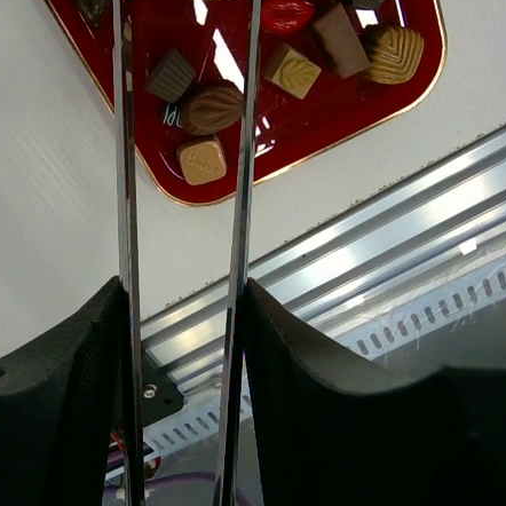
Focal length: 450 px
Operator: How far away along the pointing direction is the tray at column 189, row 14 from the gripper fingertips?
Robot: about 14.9 centimetres
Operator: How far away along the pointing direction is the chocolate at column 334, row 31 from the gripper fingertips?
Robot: about 13.2 centimetres
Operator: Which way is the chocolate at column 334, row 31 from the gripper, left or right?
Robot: right
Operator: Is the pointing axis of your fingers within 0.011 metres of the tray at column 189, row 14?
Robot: no
